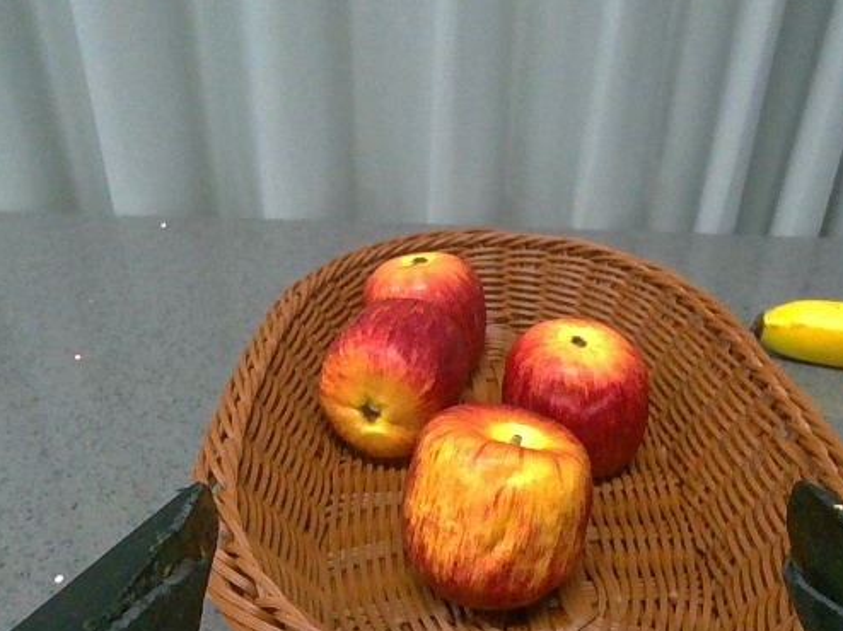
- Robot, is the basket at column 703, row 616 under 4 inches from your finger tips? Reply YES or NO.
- NO
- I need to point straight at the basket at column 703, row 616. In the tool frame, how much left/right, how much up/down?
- 3.6 inches to the right, 5.5 inches down
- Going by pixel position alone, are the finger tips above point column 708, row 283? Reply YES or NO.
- NO
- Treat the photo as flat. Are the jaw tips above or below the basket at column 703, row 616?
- above
